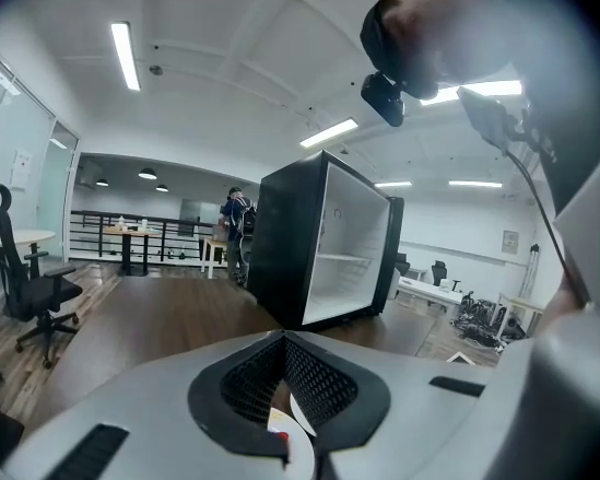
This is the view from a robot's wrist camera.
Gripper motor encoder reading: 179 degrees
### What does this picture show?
It shows a wide-angle view from a gripper facing an open mini fridge on a table in an office-like room.

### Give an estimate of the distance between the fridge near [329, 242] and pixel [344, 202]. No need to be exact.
19 centimeters.

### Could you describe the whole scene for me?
A small black fridge with its door open stands on a brown wooden table in a bright, white-walled office. A person stands in the background near a dark railing, with office chairs and tables around the room. Part of a grey and black gripper fills the bottom of the view.

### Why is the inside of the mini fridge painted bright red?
The inside of the fridge is actually white, not red.

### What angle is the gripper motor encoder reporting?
179 degrees

